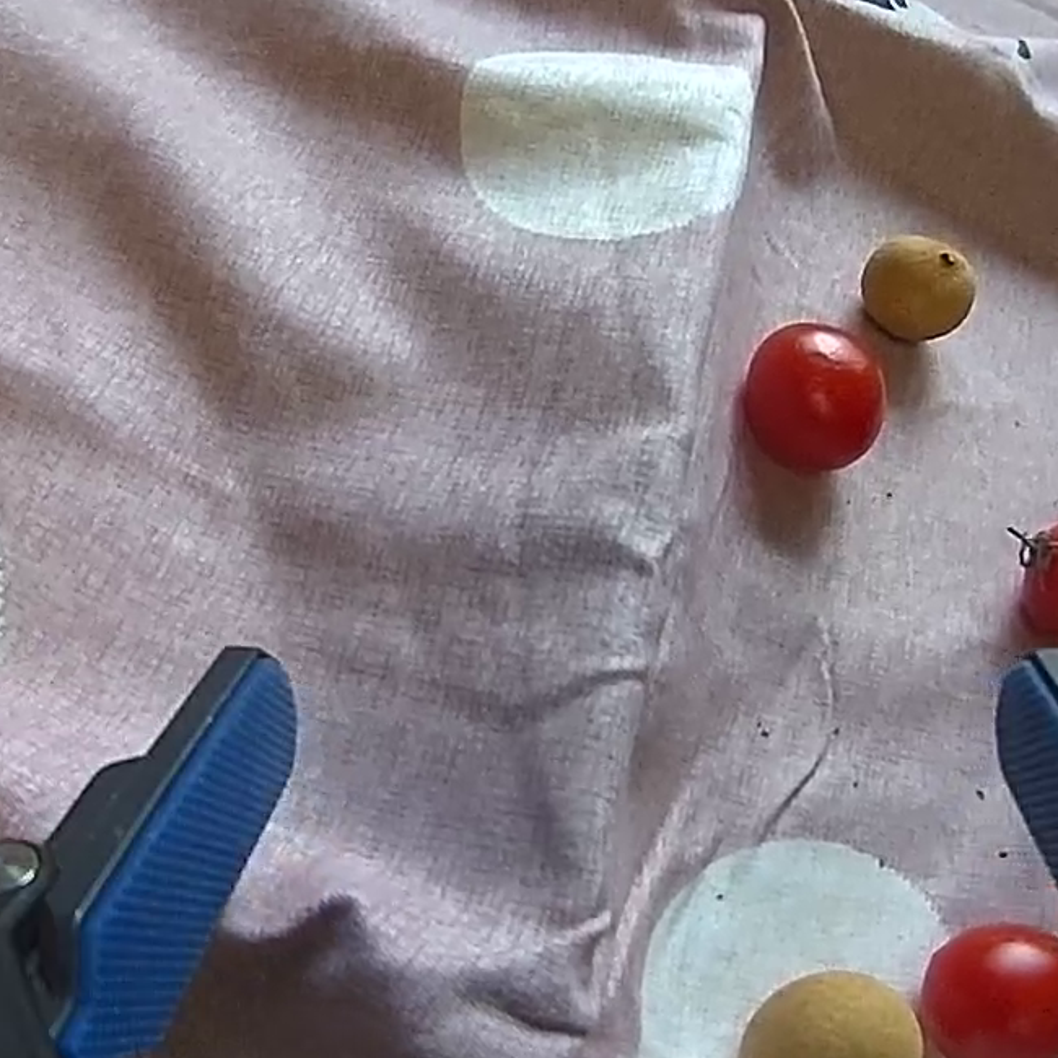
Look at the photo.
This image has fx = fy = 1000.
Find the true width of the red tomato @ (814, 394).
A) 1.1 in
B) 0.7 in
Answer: A) 1.1 in
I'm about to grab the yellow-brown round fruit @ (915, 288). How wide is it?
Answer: 1.1 in
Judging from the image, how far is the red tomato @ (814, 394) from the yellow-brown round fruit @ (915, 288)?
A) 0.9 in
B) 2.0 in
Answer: B) 2.0 in
